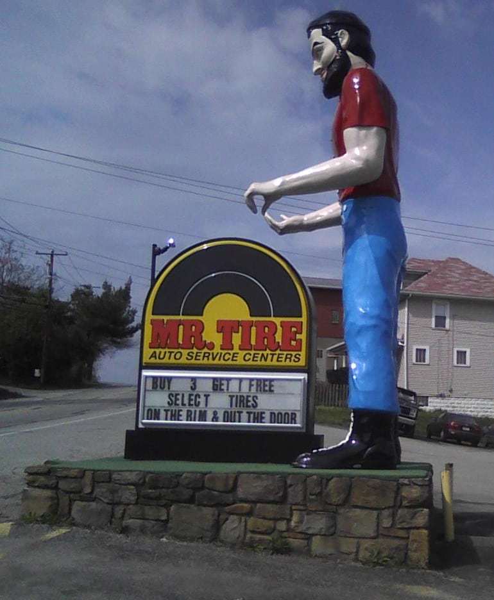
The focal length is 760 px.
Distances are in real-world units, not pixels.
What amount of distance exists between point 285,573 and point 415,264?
123 ft

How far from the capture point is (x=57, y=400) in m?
37.1

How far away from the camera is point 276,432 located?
7.12 m

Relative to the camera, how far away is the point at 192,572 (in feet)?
17.5

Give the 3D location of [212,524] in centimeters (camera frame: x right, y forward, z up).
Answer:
(-27, 605, -179)

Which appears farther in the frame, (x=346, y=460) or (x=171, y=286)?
(x=171, y=286)

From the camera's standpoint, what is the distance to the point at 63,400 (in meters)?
37.1

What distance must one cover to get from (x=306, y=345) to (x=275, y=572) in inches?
97.9

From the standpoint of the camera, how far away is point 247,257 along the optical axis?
7.60 m

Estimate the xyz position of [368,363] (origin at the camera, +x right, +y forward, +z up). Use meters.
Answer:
(1.00, 6.23, -0.52)

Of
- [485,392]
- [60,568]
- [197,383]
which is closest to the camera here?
[60,568]

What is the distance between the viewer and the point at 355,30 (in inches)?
265

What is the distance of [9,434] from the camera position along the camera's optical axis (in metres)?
17.3

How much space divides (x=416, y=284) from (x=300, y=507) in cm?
3281

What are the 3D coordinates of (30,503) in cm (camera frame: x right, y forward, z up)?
(-182, 636, -171)

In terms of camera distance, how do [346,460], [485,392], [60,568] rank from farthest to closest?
[485,392]
[346,460]
[60,568]

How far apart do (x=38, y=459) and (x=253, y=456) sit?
21.3 ft

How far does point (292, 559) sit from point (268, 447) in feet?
4.85

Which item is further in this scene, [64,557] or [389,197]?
[389,197]

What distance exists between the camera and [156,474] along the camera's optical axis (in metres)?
6.19

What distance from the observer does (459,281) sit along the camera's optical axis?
38719mm

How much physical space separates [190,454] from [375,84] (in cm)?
375

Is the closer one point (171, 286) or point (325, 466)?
point (325, 466)
